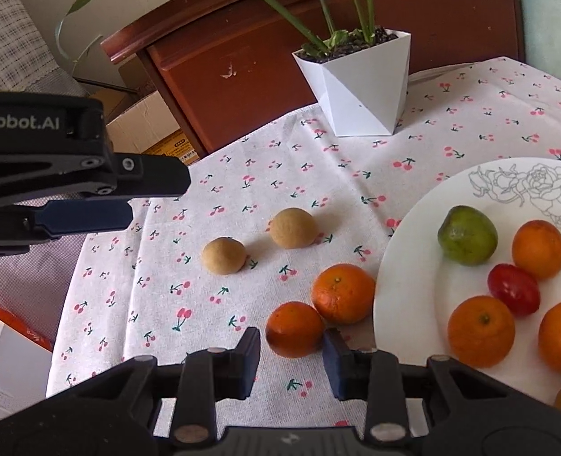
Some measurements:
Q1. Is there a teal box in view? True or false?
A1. False

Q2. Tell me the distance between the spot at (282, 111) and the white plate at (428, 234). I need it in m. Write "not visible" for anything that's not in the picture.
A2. ~0.230 m

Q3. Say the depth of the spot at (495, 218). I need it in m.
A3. ~0.166 m

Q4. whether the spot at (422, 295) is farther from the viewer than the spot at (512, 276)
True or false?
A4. True

